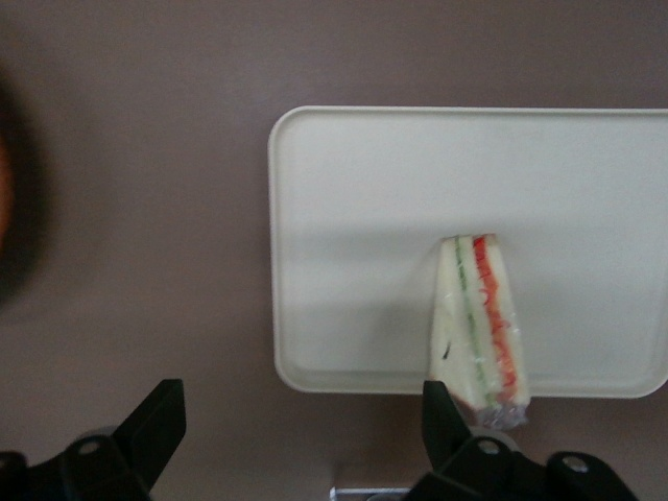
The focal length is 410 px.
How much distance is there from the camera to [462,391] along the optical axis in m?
0.313

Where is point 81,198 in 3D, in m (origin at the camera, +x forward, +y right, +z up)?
(0.367, -0.233, 0.052)

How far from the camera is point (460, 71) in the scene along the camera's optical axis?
0.333 m

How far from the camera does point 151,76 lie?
0.341m

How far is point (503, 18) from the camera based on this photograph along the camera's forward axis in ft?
1.057

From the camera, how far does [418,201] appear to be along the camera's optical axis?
35.8 centimetres

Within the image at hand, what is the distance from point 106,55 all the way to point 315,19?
17.8 centimetres

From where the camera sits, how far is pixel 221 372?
0.407 metres

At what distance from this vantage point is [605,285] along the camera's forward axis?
1.214ft

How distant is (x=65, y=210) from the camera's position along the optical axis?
0.370 meters

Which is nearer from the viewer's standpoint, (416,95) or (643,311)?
(416,95)

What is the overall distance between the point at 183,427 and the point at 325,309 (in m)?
0.243

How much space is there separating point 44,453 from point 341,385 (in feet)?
1.095

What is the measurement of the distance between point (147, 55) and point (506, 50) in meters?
0.297

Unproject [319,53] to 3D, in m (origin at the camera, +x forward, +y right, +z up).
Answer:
(0.333, -0.014, 0.167)

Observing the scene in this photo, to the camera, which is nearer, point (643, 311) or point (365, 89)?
point (365, 89)

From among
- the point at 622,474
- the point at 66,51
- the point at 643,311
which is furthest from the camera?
the point at 622,474

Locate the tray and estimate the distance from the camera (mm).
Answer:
[355, 209], 362 mm
